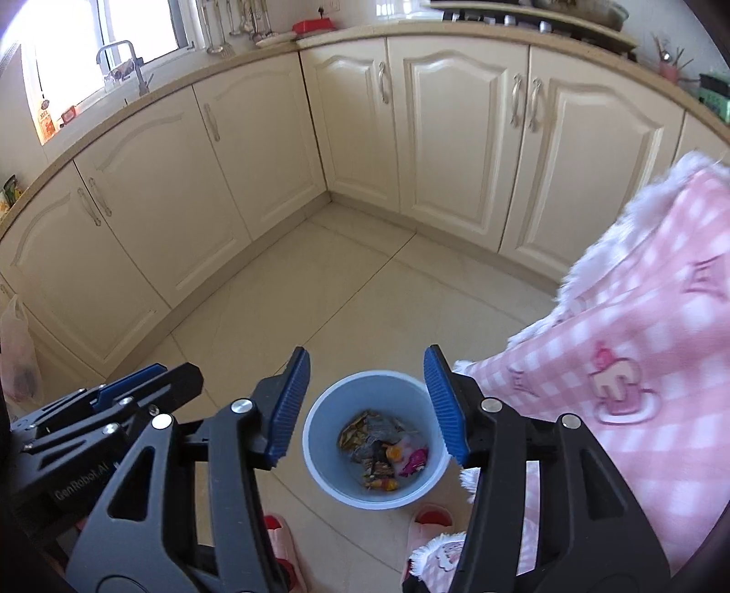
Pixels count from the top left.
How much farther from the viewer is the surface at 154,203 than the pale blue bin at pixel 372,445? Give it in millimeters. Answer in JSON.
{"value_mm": 115}

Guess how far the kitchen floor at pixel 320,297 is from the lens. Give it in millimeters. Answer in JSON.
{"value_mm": 958}

